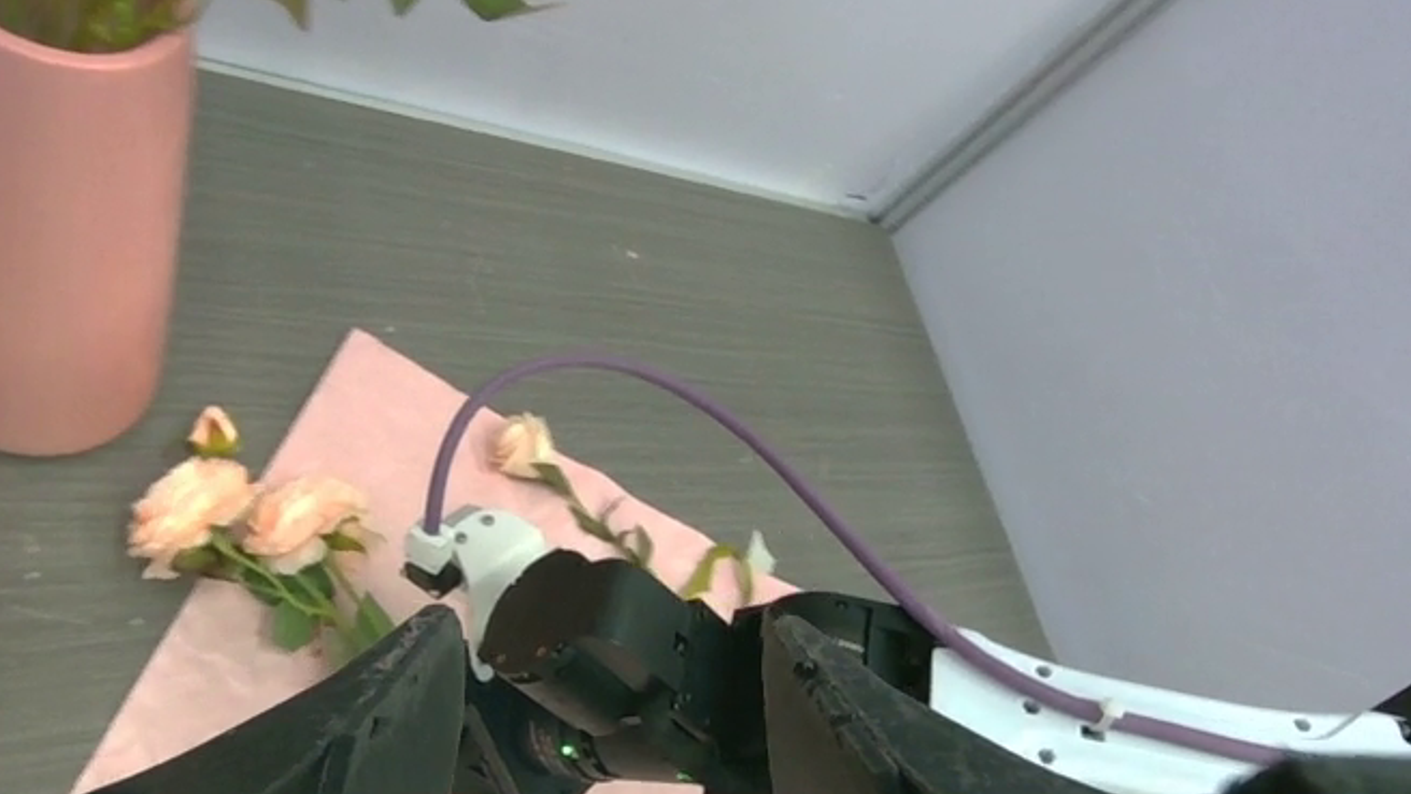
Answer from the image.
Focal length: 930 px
Question: Suppose a sound pulse were emitted from the camera. Which would it hit sooner, the vase or the cream rose at (196, 500)? Format: JSON
Answer: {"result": "the vase"}

Question: If the image were displayed upside down on a monitor, which of the cream rose at (196, 500) or the vase would a viewer see further down the screen? Format: JSON
Answer: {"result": "the vase"}

